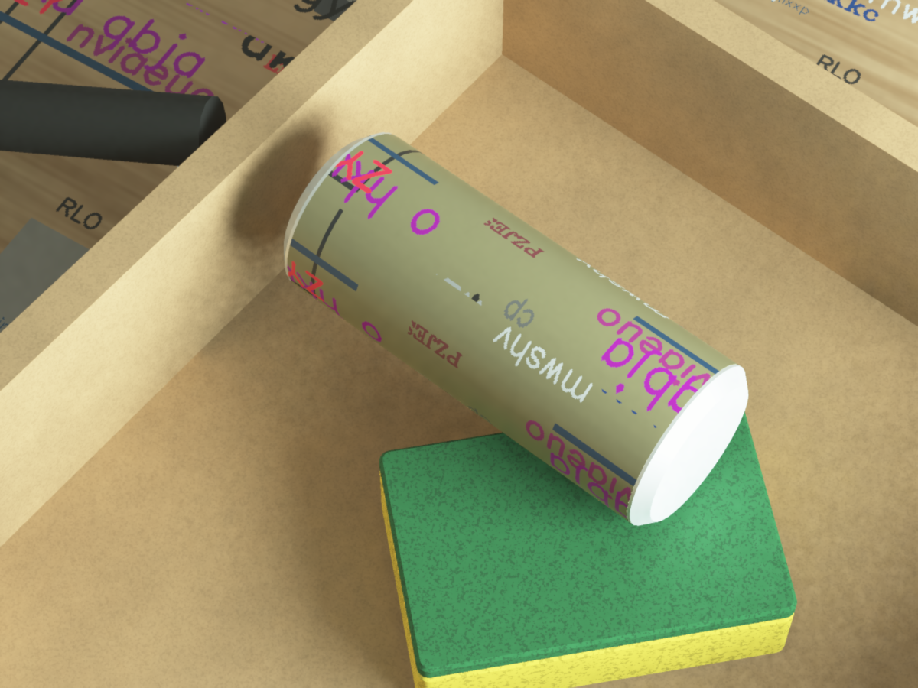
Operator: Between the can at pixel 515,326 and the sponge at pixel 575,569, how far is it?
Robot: The sponge at pixel 575,569 and the can at pixel 515,326 sit about 2.9 in from each other.
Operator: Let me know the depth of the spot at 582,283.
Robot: In this image, the depth of the spot at 582,283 is roughly 26.2 in.
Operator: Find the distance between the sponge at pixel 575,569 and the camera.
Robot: The distance from the camera to the sponge at pixel 575,569 is 26.6 in.
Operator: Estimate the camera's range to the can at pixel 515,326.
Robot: The camera is separated from the can at pixel 515,326 by 25.9 in.
